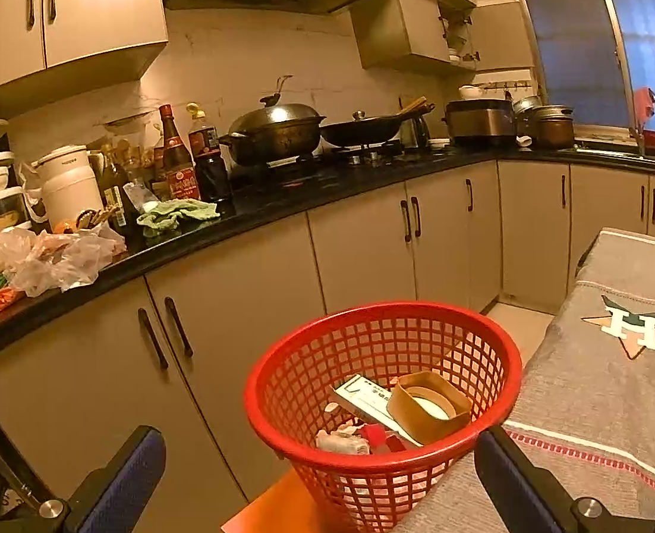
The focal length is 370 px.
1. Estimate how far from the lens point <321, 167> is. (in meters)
1.209m
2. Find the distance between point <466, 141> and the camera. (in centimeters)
158.9cm
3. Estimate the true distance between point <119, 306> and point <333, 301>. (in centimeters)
51.8cm
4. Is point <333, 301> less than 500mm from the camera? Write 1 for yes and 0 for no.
0
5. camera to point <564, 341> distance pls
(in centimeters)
24.0cm
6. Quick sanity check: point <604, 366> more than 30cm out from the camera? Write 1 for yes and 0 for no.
0
